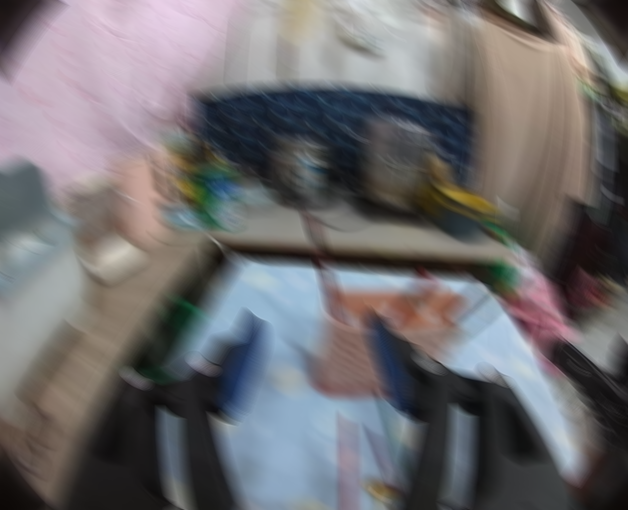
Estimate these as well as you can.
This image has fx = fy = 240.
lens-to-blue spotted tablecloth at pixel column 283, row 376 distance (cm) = 31.4
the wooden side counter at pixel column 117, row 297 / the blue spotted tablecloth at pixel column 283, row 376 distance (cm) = 35.8
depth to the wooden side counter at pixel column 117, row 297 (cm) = 35.4
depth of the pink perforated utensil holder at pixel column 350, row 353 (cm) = 25.0
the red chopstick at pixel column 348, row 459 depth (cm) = 20.9
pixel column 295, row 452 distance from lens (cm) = 21.6
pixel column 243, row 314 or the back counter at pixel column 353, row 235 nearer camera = pixel column 243, row 314
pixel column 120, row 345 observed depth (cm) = 26.3
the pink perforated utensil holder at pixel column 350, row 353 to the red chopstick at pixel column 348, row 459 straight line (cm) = 14.2
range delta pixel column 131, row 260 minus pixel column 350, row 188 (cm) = -76.0
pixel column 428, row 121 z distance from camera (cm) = 97.5
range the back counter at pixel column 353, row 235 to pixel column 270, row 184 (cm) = 54.2
